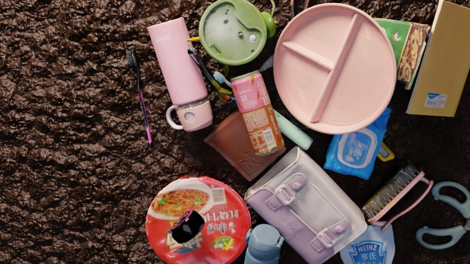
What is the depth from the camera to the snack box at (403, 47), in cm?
99.7
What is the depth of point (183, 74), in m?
0.961
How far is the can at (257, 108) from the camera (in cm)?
99.1
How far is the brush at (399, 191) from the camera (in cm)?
107.7
